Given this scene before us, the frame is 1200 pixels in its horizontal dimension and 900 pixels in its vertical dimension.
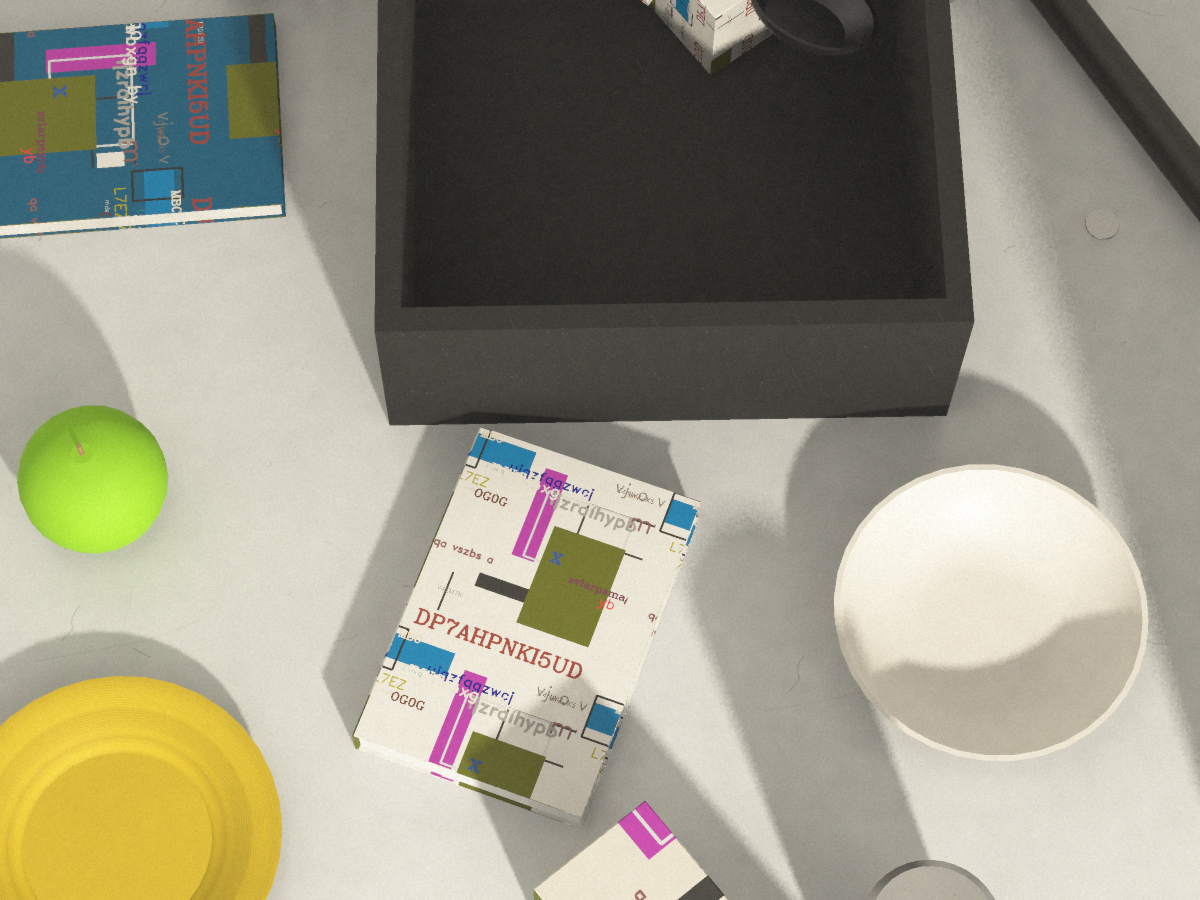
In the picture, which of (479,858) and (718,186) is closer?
(479,858)

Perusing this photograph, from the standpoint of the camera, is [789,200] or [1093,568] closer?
[1093,568]

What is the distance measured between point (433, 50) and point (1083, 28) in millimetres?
366

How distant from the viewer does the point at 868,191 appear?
5.248ft

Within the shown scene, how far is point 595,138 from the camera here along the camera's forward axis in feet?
5.286

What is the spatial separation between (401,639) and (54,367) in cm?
25.4

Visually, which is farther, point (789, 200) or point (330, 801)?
point (789, 200)

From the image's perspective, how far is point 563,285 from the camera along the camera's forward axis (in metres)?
1.576

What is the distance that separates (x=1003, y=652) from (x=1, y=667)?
0.520 meters

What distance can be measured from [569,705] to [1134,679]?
0.286m

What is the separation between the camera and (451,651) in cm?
147.4

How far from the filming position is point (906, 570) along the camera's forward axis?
1509 mm

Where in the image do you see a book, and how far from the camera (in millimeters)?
(528, 627), 1479 millimeters

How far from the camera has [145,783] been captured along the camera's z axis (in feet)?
4.811

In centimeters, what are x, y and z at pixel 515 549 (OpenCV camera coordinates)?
(-4.4, 5.2, 149.5)

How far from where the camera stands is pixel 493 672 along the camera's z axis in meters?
1.470

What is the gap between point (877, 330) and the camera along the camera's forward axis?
4.749ft

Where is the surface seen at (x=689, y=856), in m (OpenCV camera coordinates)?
(0.043, 0.196, 1.386)
